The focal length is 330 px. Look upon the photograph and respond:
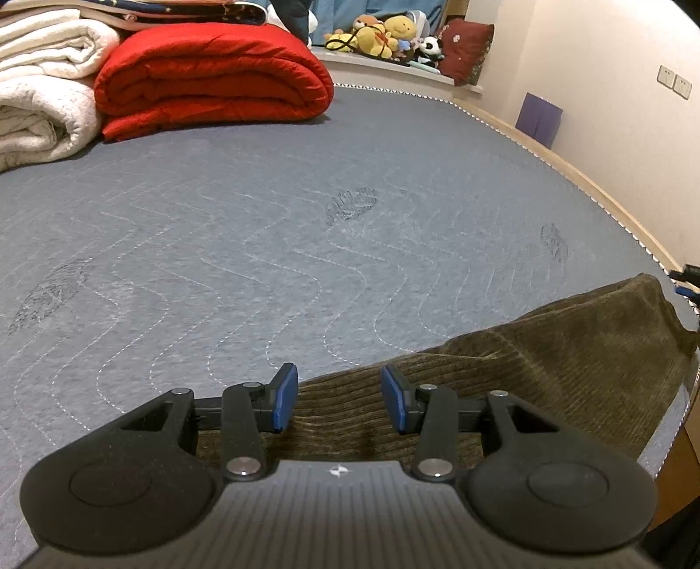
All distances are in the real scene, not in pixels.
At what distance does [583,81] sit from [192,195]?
168.6cm

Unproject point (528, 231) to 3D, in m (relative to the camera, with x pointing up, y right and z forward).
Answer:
(0.117, 0.354, 0.542)

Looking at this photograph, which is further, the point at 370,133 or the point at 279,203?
the point at 370,133

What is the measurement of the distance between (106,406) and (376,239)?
0.366 metres

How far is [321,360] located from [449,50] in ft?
5.553

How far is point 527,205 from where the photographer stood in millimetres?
632

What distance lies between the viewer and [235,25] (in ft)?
1.771

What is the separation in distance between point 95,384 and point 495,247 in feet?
1.792

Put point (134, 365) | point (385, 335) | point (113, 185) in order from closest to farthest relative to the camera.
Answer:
1. point (134, 365)
2. point (385, 335)
3. point (113, 185)

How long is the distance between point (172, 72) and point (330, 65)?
0.822 metres

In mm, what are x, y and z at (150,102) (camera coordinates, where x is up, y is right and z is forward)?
(432, -435, 557)

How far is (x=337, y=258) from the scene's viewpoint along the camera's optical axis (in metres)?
0.389

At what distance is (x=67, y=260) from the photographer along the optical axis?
302 millimetres

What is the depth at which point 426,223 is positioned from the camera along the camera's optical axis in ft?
1.589

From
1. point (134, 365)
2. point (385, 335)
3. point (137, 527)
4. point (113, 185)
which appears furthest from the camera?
point (113, 185)

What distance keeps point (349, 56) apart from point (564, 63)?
1.071 meters

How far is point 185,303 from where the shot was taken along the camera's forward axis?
0.297 meters

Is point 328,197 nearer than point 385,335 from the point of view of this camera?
No

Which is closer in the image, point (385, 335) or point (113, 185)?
point (385, 335)

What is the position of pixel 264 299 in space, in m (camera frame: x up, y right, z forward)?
(-0.007, -0.077, 0.321)

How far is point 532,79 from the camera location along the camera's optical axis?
1.226 m

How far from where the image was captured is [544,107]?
110.7 cm

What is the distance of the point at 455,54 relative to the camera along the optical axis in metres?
1.234
